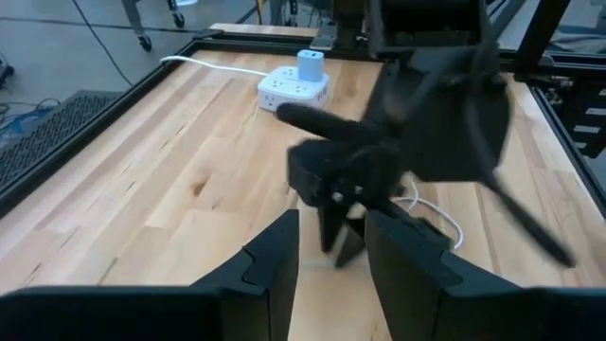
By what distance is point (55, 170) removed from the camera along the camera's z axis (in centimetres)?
45.4

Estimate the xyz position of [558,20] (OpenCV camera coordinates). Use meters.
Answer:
(0.457, -0.277, 0.550)

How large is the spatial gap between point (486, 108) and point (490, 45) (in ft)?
0.118

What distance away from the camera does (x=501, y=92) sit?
0.181 m

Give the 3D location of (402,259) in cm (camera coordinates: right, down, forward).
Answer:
(2.4, 2.1, 7.5)

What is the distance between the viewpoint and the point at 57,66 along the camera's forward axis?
2.499 metres

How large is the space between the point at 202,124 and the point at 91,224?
23.2 cm

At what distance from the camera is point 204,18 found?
3017mm

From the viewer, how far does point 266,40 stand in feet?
2.497

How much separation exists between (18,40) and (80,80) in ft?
4.219

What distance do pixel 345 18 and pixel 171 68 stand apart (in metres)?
0.396

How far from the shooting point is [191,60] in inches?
28.60

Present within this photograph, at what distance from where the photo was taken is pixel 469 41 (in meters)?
0.226

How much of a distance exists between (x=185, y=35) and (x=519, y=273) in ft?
10.607

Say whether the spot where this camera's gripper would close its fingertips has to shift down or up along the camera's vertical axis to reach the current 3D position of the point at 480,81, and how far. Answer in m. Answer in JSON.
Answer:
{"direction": "up", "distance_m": 0.072}

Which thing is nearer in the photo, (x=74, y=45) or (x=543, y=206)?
(x=543, y=206)

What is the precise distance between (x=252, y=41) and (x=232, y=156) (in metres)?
0.417

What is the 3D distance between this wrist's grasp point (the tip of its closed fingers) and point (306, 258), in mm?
249

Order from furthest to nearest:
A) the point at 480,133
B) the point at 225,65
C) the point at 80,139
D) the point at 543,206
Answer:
the point at 225,65 → the point at 80,139 → the point at 543,206 → the point at 480,133

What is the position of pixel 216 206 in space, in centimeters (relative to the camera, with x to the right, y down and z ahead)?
(-11.7, 4.4, 40.2)

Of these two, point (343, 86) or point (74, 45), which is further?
point (74, 45)

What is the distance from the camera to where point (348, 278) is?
0.329 m

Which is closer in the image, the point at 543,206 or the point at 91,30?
the point at 543,206

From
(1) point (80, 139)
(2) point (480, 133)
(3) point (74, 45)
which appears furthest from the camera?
(3) point (74, 45)

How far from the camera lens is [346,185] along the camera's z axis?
9.84 inches

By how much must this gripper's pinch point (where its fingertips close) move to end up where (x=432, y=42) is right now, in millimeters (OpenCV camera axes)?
(85, -118, 120)

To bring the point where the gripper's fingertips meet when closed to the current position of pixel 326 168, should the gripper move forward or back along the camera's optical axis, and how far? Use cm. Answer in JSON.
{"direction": "forward", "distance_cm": 13.5}
